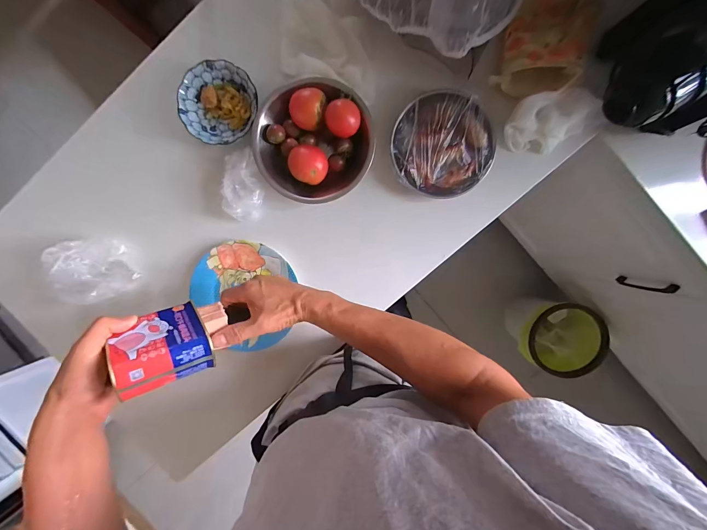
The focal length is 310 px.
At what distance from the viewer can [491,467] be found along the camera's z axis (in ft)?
0.73

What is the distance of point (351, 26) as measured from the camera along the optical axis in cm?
47.7

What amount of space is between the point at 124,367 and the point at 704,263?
903mm

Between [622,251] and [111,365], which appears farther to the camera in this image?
[622,251]

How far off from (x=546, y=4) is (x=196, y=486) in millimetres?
1011

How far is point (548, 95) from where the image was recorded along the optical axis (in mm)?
474

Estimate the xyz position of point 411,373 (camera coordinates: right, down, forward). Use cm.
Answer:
(6.7, 12.4, 35.2)

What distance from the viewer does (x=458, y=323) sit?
1404 mm

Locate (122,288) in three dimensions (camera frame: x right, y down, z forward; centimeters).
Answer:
(-39.8, 4.0, 52.8)

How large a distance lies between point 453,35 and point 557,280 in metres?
0.99

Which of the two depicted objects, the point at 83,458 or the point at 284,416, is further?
the point at 284,416

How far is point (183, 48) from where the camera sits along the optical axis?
50.8cm

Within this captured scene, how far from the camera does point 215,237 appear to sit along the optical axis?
62.9 cm

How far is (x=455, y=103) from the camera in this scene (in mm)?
476

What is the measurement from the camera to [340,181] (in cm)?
50.4

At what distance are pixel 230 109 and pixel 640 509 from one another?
62.2 cm

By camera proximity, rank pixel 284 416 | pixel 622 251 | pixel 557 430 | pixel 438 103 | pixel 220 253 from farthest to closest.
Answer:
pixel 622 251 → pixel 220 253 → pixel 438 103 → pixel 284 416 → pixel 557 430

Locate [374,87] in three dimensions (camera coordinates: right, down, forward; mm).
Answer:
(33, -289, 500)

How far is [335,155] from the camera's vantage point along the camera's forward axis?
1.633ft

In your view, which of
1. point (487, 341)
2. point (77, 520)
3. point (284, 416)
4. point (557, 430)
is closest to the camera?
point (557, 430)

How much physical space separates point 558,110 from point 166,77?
0.63 metres

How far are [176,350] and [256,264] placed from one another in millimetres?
230
